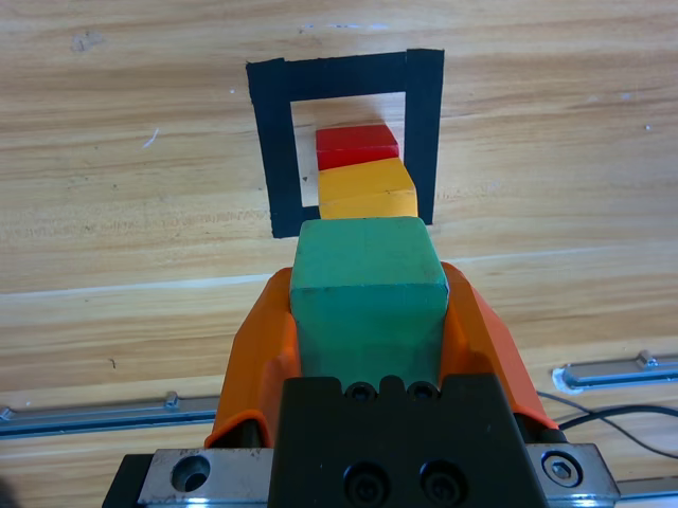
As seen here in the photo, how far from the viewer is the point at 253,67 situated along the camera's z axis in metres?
0.21

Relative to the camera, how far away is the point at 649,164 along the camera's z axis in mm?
254

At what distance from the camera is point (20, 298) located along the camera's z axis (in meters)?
0.28

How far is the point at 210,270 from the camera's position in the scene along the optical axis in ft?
0.91

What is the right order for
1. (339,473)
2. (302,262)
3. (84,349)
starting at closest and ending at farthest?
(339,473) → (302,262) → (84,349)

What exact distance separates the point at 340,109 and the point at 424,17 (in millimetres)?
61

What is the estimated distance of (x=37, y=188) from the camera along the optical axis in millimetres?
241

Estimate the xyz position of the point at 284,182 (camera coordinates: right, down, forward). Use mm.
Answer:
(-32, -44, 248)

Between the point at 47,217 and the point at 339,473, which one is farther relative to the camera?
the point at 47,217

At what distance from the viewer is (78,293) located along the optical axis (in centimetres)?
28.1

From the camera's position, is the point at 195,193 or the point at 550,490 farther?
the point at 195,193

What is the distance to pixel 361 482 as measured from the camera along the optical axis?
2.56 inches

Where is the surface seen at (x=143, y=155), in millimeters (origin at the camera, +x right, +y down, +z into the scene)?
(-110, -58, 234)

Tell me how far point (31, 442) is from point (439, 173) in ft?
1.33

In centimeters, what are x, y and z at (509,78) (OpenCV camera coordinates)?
(9.2, -9.7, 22.4)

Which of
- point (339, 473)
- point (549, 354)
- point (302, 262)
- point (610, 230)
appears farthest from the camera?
point (549, 354)

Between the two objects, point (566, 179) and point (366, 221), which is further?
point (566, 179)

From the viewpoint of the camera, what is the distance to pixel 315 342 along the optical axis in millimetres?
117

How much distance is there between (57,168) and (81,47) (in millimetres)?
70

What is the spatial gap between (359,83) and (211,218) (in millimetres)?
119

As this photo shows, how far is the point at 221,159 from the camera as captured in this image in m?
0.24

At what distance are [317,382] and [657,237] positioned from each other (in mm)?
304

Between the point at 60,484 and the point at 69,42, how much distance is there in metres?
0.40
